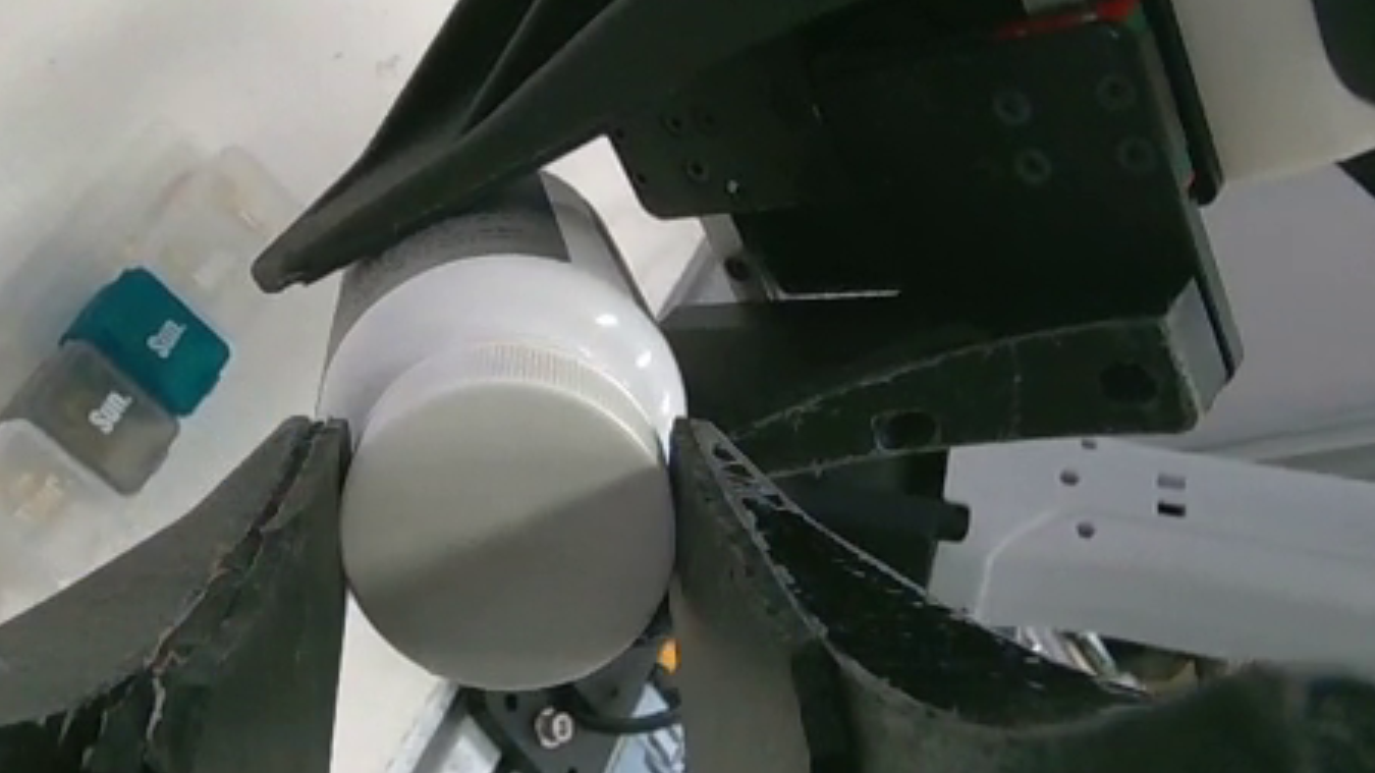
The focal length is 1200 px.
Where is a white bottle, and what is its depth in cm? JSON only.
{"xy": [505, 389], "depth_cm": 13.0}
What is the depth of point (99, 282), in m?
0.351
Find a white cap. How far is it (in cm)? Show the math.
Position in the image: (505, 499)
Edge pixels: (507, 343), (507, 688)
Size in the image = 688 − 343 = 345 px
True size ≈ 4.0 cm
Depth = focal length × true size / size in the image = 1200 × 4.0 / 345 = 13.9 cm
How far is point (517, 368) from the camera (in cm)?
13.2
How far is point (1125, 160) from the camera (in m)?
0.168
